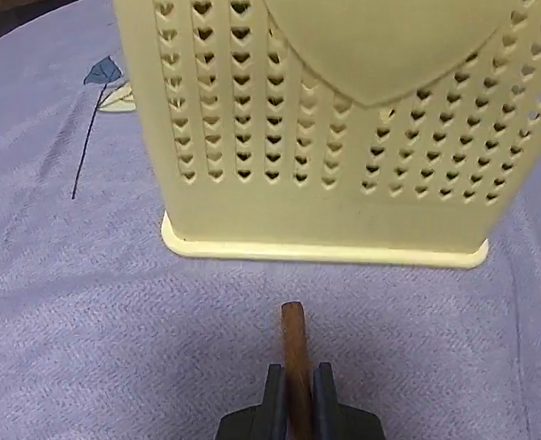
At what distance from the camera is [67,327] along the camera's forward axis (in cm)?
13.8

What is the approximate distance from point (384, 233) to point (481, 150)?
48mm

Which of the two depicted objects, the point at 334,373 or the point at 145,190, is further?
the point at 145,190

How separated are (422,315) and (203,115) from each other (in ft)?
0.332

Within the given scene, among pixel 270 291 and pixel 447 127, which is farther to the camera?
pixel 270 291

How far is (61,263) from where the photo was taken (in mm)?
156

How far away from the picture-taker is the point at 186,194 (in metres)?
0.142

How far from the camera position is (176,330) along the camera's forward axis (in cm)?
14.0

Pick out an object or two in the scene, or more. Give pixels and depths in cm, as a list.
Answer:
- cream utensil holder (355, 31): 9.2 cm
- brown wooden chopstick (295, 350): 13.3 cm

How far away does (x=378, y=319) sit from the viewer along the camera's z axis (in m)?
0.144

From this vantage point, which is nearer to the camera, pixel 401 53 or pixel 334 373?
pixel 401 53

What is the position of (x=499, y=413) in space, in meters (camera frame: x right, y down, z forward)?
(0.077, 0.064, 0.119)

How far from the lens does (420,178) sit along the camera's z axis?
13.0 centimetres

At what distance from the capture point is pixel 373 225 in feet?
0.486

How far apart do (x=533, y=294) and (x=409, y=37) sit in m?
0.121

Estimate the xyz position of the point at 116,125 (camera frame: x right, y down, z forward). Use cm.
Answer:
(-8.1, -5.1, 21.3)

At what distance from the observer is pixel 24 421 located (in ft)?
0.372

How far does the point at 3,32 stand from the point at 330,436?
31.79 inches
